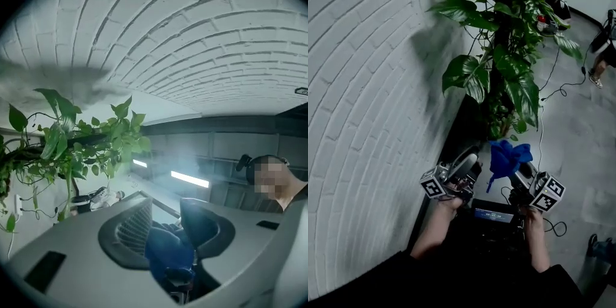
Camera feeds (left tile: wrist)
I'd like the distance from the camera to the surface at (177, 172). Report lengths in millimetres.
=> 2866 mm.
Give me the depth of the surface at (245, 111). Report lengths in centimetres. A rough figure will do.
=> 103 cm.
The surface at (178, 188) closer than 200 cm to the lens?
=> Nope.
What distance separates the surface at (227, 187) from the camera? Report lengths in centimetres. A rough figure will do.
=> 202 cm.
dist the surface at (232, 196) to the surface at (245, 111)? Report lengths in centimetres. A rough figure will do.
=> 236 cm.
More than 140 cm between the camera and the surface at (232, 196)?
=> Yep.
